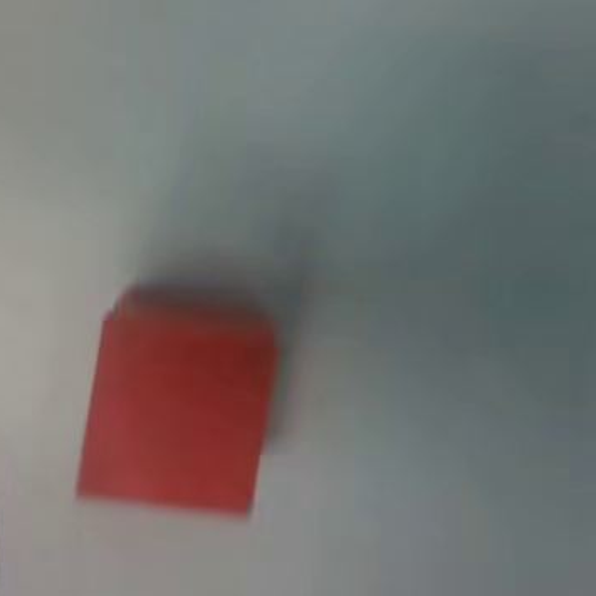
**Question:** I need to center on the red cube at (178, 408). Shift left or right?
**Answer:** left

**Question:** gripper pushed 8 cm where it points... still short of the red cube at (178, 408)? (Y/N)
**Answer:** Y

